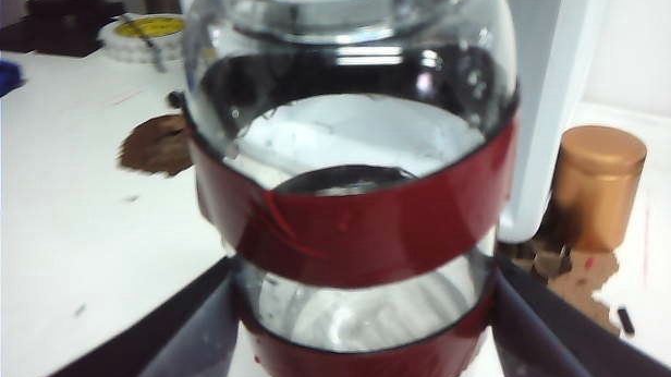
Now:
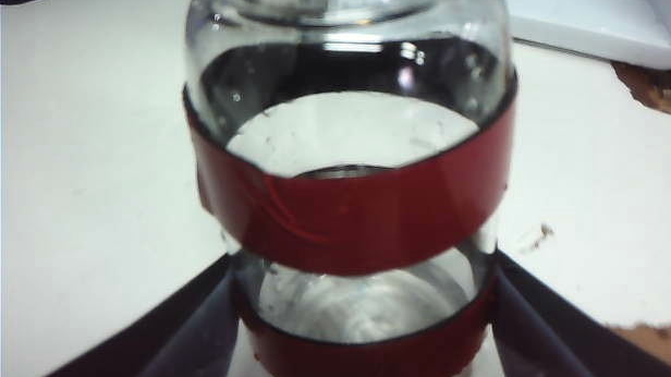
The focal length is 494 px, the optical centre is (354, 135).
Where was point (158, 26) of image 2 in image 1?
[26, 190]
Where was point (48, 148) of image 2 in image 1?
out of view
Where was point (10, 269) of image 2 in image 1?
out of view
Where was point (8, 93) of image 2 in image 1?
out of view
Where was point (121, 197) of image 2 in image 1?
out of view
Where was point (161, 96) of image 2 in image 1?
[26, 292]
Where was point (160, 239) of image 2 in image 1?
out of view
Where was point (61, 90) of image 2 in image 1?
out of view
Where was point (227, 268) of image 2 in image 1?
on the gripper
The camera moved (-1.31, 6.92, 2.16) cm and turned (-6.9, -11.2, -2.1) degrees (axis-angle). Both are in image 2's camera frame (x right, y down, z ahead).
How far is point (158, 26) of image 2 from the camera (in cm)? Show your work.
In image 1: (26, 190)
Lens distortion: small
With the camera's turn undone = (26, 190) rotated by (6.9, 11.2, 2.1) degrees = (151, 119)
Disparity in y = 119 - 26 = 93 px
Pixels from centre = 119 - 135 = -16 px
Depth = (focal length * move down - pixels from centre * move ahead) / disparity = (494 * 6.92 - (-16) * 2.16) / 93 = (3418.48 - (-34.56)) / 93 = 3453.04 / 93 = 37.1 cm
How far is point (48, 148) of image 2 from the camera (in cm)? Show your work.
In image 1: out of view, so can't triangulate
Depth by eye: about 26.1 cm
